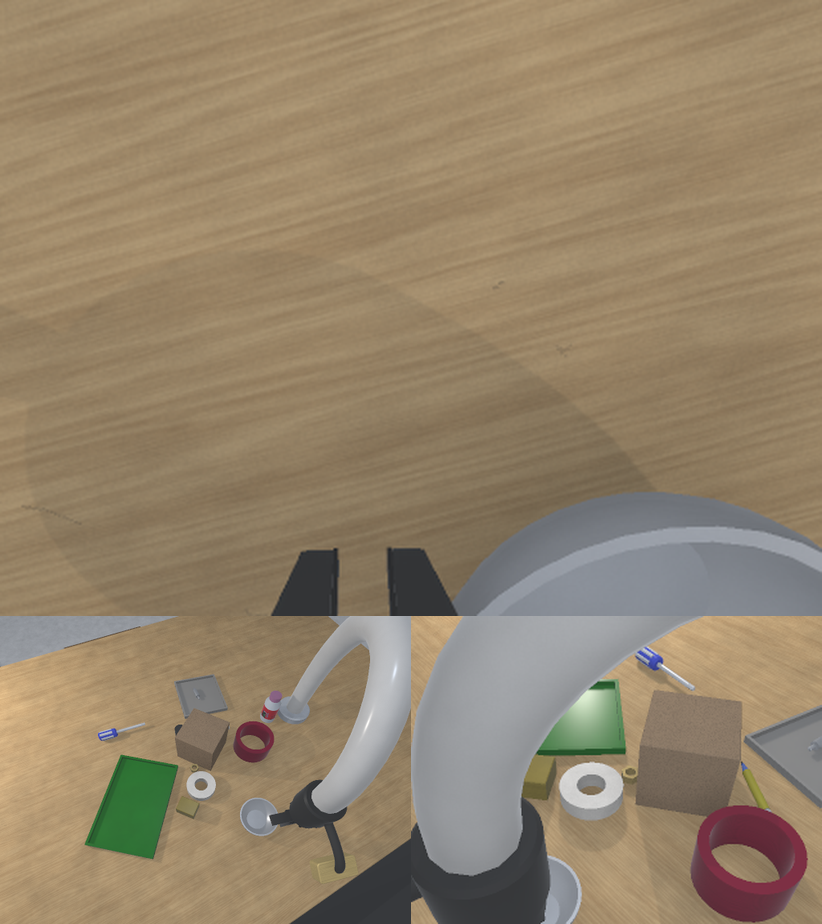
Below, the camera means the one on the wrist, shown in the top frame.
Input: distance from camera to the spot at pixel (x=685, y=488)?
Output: Roughly 16.0 cm
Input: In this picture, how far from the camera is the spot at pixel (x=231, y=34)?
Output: Roughly 11.7 cm
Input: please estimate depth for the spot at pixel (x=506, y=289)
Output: Roughly 13.9 cm
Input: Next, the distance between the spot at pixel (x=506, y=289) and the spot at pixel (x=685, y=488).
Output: Roughly 6.0 cm
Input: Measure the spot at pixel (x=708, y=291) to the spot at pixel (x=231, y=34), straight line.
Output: Roughly 9.6 cm
